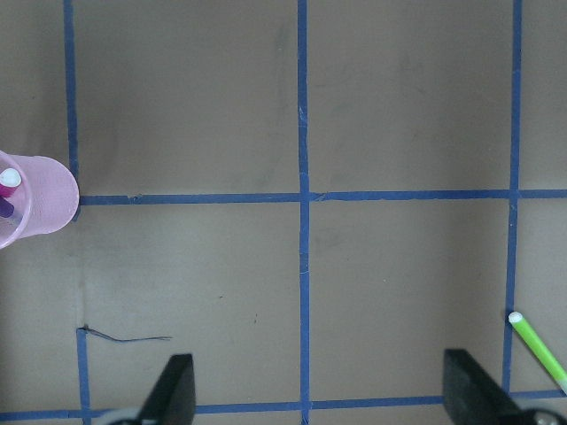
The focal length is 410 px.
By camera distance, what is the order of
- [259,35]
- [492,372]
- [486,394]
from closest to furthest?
1. [486,394]
2. [259,35]
3. [492,372]

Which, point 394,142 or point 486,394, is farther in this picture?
point 394,142

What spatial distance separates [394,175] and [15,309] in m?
0.440

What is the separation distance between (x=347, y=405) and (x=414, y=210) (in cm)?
23.7

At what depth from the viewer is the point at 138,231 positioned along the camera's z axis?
0.447 metres

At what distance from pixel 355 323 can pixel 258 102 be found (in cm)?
26.9

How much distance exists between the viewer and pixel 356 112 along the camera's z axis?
1.472ft

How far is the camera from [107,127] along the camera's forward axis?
0.436 meters

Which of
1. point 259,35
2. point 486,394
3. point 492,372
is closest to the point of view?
point 486,394

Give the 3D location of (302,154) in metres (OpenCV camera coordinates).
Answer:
(0.019, -0.063, 0.449)

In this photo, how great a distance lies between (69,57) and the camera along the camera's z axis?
42.8cm

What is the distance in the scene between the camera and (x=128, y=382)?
1.509ft

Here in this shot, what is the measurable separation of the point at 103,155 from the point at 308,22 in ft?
0.854

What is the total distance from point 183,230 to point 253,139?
0.125 metres

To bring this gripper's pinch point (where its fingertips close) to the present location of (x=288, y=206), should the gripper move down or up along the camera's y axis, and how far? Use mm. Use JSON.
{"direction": "up", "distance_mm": 64}

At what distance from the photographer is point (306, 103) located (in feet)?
1.460

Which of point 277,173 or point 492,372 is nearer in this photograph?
point 277,173

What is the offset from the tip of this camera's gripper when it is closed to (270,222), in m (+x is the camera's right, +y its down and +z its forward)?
(-0.028, -0.046, 0.293)

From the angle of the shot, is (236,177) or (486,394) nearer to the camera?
(486,394)

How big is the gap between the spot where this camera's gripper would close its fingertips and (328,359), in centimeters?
33.1

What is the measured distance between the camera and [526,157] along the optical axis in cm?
46.2

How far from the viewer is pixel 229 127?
443 mm

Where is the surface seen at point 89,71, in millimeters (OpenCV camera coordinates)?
(-205, -148, 430)

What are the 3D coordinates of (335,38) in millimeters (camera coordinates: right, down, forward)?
(54, -186, 441)

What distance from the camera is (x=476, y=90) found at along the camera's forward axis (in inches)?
17.85

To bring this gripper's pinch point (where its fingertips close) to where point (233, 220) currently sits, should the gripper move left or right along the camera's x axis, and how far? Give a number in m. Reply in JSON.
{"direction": "left", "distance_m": 0.069}
